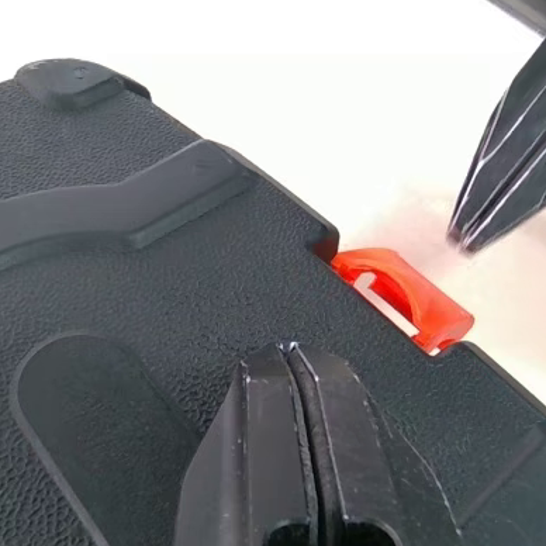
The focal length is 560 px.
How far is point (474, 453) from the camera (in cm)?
10.2
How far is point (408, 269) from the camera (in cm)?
12.5
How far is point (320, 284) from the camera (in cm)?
12.1
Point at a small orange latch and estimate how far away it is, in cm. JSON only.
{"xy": [443, 322], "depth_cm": 11.8}
